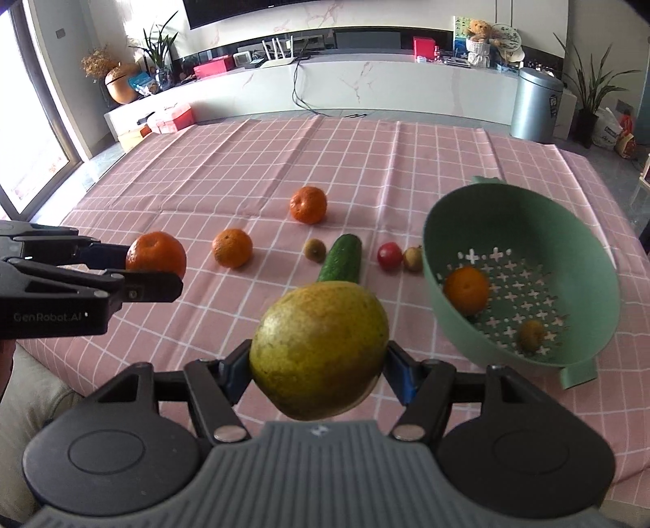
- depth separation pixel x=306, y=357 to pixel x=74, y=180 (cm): 174.8
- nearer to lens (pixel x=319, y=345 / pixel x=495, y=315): pixel x=319, y=345
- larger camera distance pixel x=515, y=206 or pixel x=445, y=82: pixel x=445, y=82
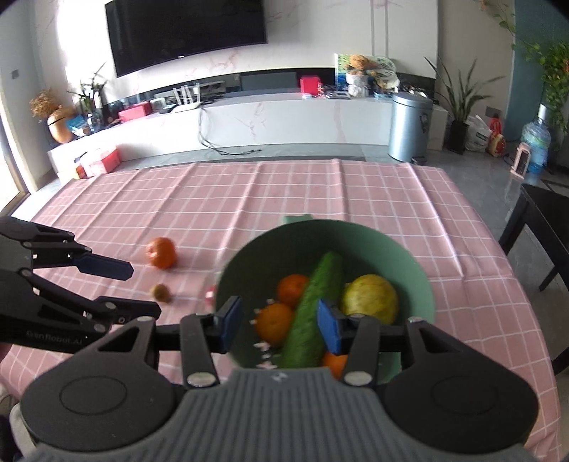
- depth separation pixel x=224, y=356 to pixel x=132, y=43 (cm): 107.7
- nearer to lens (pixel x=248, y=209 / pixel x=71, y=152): pixel x=248, y=209
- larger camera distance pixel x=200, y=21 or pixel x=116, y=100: pixel x=116, y=100
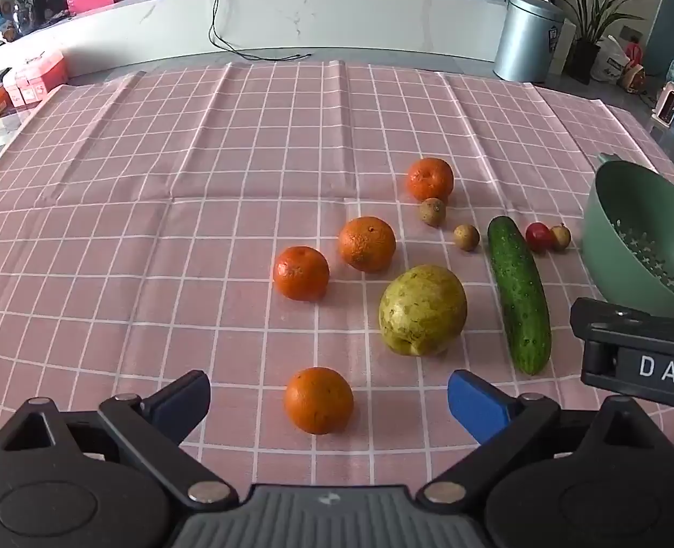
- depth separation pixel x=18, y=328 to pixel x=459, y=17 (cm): 117.2
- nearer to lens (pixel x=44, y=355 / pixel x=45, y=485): pixel x=45, y=485
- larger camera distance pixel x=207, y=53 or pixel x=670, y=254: pixel x=207, y=53
